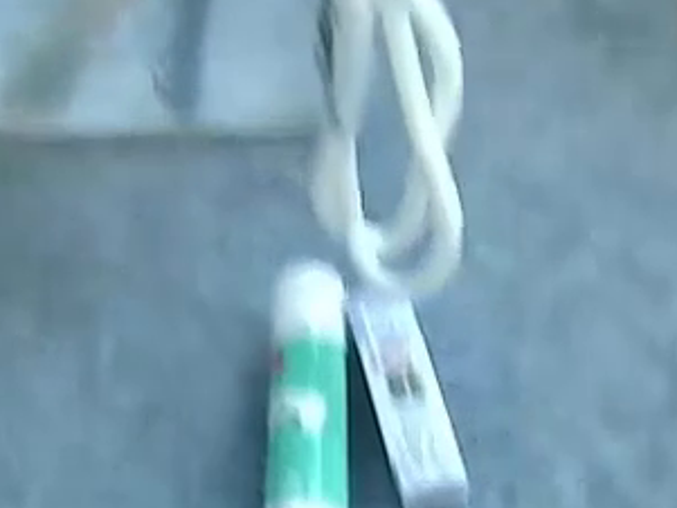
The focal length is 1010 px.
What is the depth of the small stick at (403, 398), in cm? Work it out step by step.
Actual span ~ 1.6 cm
Endpoints: (374, 407), (439, 388)
Span in pixels = sqrt((439 - 374)**2 + (407 - 388)**2) = 68 px
Depth = focal length * actual span / span in pixels = 1010 * 1.6 / 68 = 23.8 cm
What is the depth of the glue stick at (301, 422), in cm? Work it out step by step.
Actual span ~ 1.9 cm
Endpoints: (268, 422), (347, 422)
Span in pixels = 347 - 268 = 79 px
Depth = focal length * actual span / span in pixels = 1010 * 1.9 / 79 = 24.3 cm
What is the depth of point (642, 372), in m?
0.25
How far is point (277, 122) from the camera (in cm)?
31.3
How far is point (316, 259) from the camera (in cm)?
28.4
